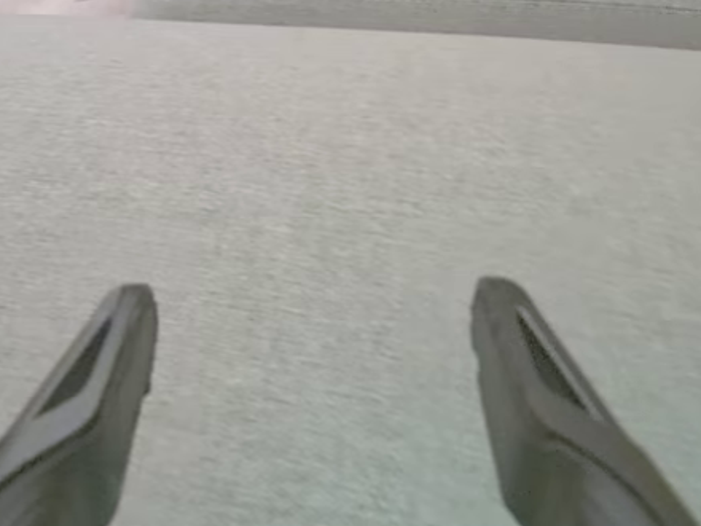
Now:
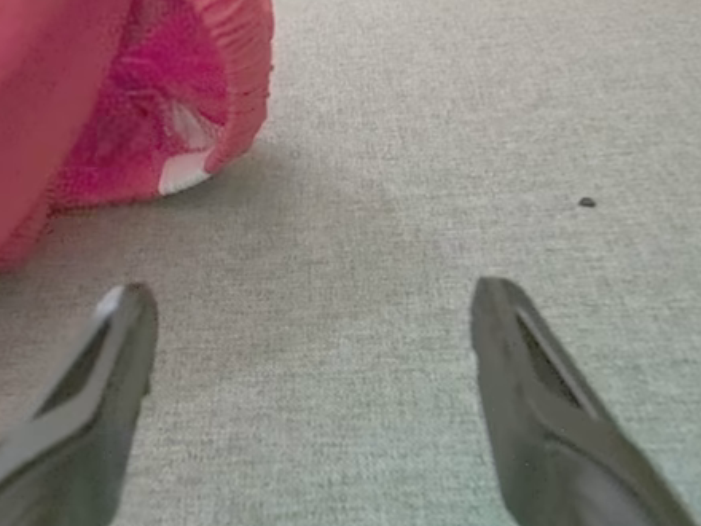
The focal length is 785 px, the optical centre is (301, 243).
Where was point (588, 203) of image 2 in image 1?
out of view
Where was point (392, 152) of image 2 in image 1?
[662, 264]
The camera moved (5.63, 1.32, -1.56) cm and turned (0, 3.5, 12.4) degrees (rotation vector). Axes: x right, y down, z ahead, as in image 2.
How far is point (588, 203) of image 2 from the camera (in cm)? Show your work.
Match in image 1: out of view, so can't triangulate
Depth: about 20.4 cm
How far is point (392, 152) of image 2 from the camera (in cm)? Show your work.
Match in image 1: (662, 264)
Lens distortion: small
Without the rotation = (662, 264) rotated by (0, -3.5, -12.4) degrees = (602, 193)
Disparity in x = 602 - 392 = 210 px
Pixels from centre = 602 - 301 = 301 px
Depth = (focal length * move right - pixels from centre * move ahead) / disparity = (785 * 5.63 - 301 * (-1.56)) / 210 = (4419.55 - (-469.56)) / 210 = 4889.11 / 210 = 23.3 cm
